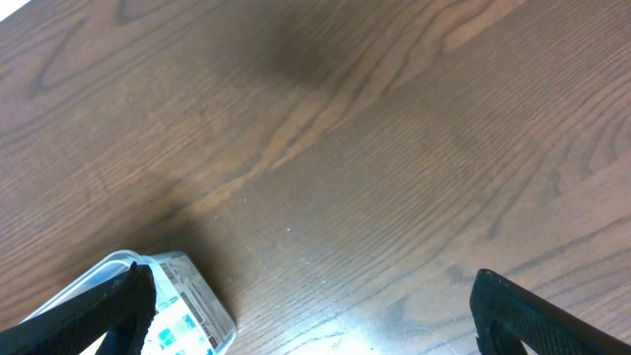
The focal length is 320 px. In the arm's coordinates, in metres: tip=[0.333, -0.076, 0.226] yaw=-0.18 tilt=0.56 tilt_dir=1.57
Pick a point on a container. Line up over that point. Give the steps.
Container: at (191, 329)
Spot straight below the gripper: (339, 237)
Gap right in the image ≈ -0.125 m
Gap up in the image ≈ -0.077 m
Image right, in the arm's axes = (cos(yaw), sin(yaw)) = (cos(-0.18), sin(-0.18)) = (0.984, -0.179)
Image up, in the arm's axes = (-sin(yaw), cos(yaw)) = (0.179, 0.984)
Move = gap right × image right + gap up × image up = -0.125 × (0.984, -0.179) + (-0.077) × (0.179, 0.984) = (-0.137, -0.053) m
Target = tip + move = (0.333, -0.076) + (-0.137, -0.053) = (0.196, -0.129) m
Length of the move = √((-0.137)² + (-0.053)²) = 0.147 m
Lined up already (within 0.02 m)? 0.147 ≥ 0.02, so no
